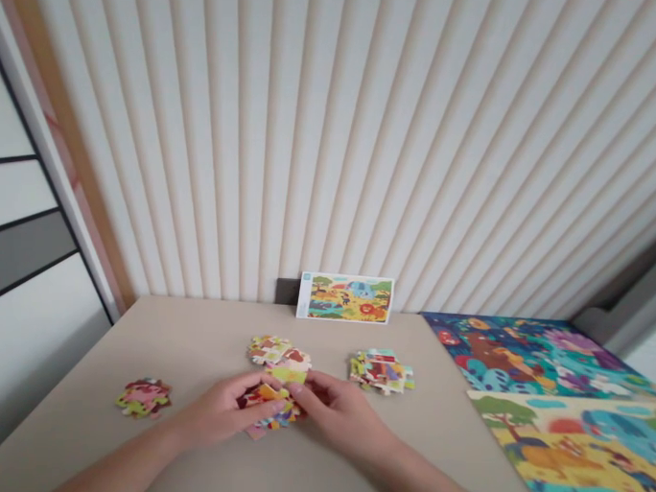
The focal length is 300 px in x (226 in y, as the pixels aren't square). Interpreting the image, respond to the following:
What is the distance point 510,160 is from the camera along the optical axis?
0.492 metres

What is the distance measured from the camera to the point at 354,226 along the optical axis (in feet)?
1.722

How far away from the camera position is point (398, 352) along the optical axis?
19.99 inches

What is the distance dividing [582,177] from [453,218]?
176 millimetres

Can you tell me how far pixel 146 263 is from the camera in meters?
0.522

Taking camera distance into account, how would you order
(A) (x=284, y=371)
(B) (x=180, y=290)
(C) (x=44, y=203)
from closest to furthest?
(A) (x=284, y=371) → (C) (x=44, y=203) → (B) (x=180, y=290)

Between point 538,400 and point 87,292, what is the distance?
78.7cm

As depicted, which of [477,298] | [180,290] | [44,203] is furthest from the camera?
[477,298]

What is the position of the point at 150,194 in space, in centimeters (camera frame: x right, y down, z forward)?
(-28.9, -11.1, 45.7)

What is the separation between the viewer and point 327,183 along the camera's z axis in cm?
48.2

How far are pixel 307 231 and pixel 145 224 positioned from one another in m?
0.284

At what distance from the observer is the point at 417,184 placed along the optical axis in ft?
1.634

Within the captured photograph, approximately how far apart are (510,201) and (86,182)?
2.183ft

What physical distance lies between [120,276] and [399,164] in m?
0.565

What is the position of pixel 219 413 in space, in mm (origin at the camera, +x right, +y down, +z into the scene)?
(-112, 231, 271)

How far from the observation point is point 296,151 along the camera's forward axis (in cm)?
45.2

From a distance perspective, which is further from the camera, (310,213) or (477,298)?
(477,298)

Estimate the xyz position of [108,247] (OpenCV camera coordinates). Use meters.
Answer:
(-0.405, 0.002, 0.492)

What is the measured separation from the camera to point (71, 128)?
391mm

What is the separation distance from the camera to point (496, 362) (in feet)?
1.728

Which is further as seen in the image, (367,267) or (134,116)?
(367,267)

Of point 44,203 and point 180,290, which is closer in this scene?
point 44,203

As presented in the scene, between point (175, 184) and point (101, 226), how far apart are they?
0.176m
